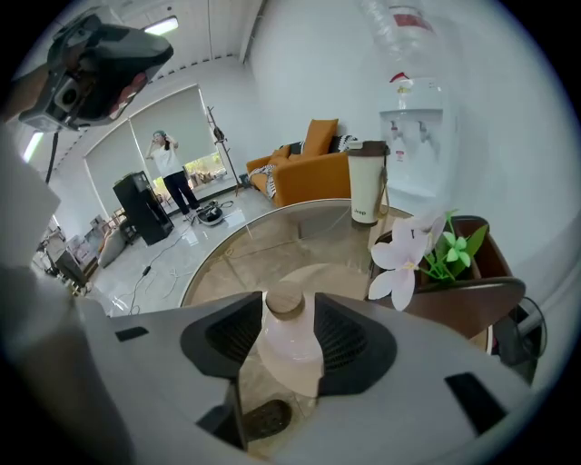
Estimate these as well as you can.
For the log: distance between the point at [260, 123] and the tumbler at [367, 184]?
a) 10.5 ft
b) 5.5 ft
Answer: a)
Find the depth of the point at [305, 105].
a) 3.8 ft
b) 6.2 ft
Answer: a)
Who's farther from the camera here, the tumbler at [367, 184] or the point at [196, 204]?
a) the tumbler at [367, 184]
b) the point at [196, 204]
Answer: b)
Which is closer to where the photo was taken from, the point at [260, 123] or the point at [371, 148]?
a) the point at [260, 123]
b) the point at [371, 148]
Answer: b)
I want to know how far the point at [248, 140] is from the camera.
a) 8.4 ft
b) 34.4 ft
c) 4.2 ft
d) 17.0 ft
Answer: a)
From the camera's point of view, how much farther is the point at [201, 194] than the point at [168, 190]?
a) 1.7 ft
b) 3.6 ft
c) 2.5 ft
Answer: c)
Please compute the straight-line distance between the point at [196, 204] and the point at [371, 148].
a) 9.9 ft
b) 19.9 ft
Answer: a)
